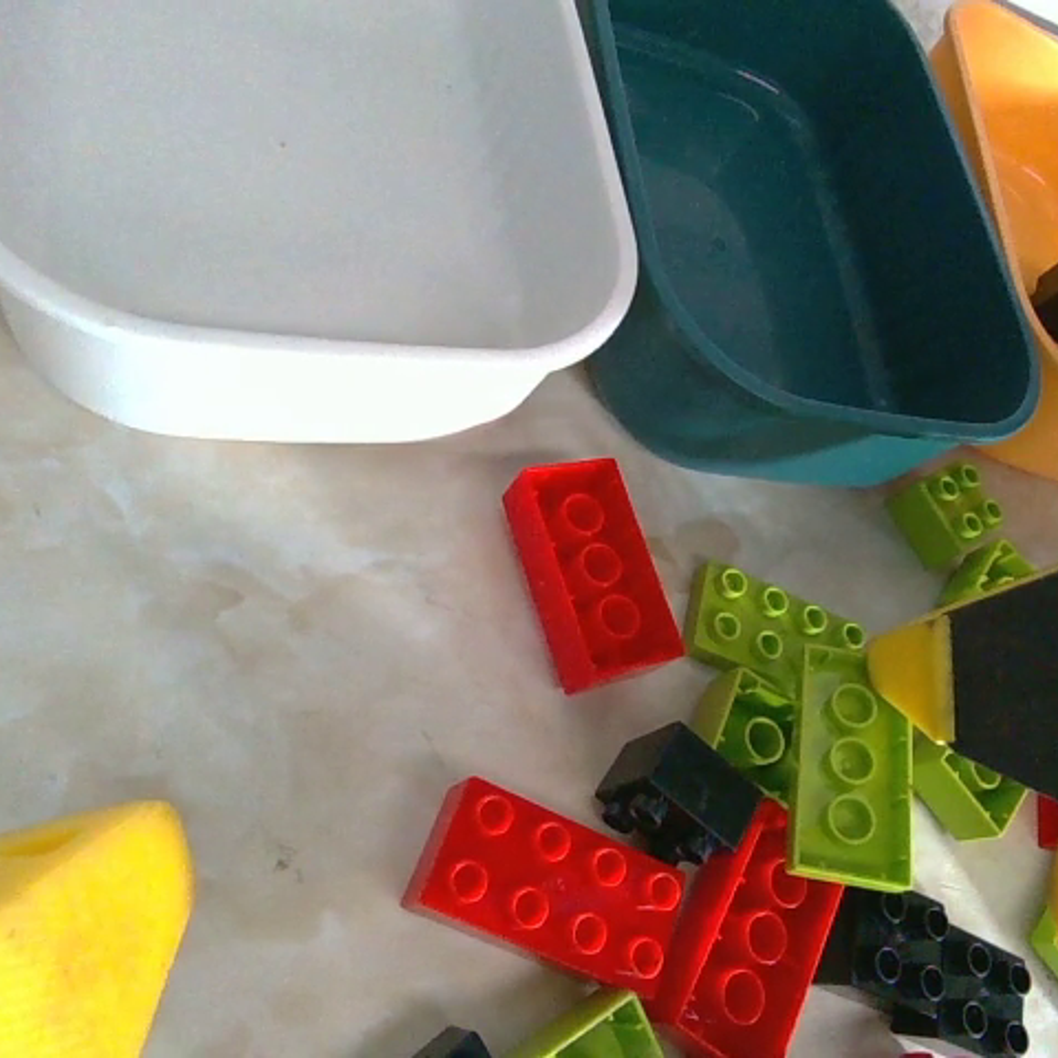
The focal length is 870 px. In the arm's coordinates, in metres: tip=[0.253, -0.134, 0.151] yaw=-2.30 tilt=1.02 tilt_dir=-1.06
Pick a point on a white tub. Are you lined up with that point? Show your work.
White tub: at (254, 353)
Going straight down, the gripper lands at: (347, 926)
Gap right in the image ≈ -0.049 m
Gap up in the image ≈ 0.105 m
Image right, in the arm's axes = (cos(yaw), sin(yaw)) = (cos(-2.30), sin(-2.30)) = (-0.666, -0.746)
Image up, in the arm's axes = (-sin(yaw), cos(yaw)) = (0.746, -0.666)
Move = gap right × image right + gap up × image up = -0.049 × (-0.666, -0.746) + 0.105 × (0.746, -0.666) = (0.111, -0.033) m
Goal = tip + move = (0.253, -0.134) + (0.111, -0.033) = (0.364, -0.167) m
Distance to move = √(0.111² + (-0.033)²) = 0.116 m
Lined up (within 0.02 m)? 0.116 ≥ 0.02, so no
